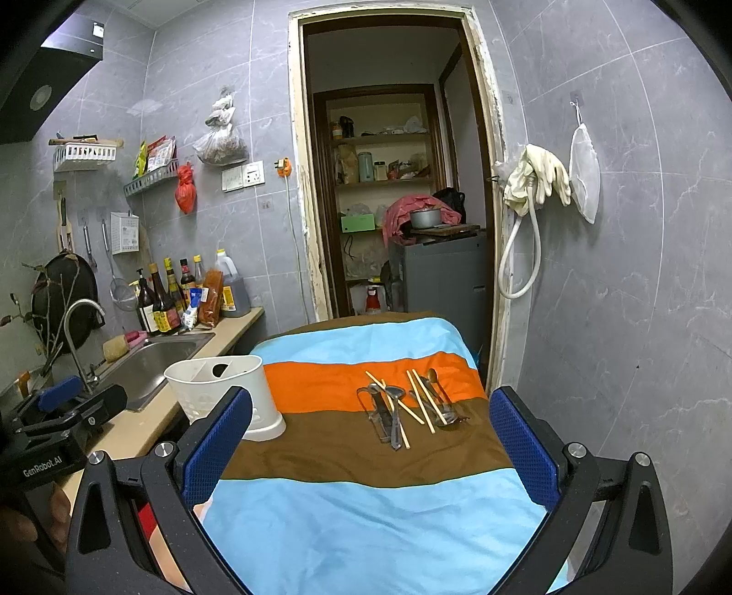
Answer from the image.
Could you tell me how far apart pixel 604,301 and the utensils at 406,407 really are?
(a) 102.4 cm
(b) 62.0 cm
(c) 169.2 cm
(b)
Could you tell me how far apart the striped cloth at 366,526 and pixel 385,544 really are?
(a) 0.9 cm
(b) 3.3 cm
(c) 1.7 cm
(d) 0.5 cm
(b)
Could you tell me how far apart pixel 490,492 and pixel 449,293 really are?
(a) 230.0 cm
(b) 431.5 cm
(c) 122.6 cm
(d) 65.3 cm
(c)
